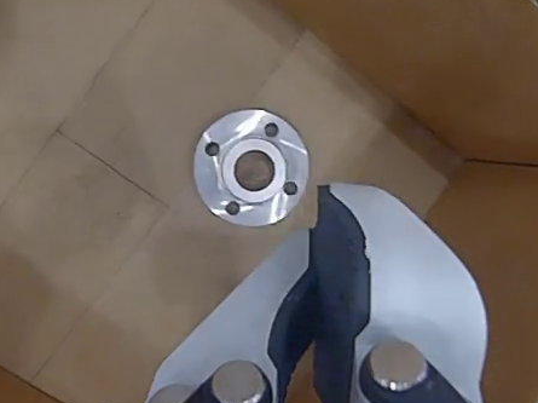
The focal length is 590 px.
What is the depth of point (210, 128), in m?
0.273
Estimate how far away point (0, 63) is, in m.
0.256
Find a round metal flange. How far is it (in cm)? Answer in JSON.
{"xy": [252, 159], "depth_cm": 28.1}
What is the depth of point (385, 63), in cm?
25.2
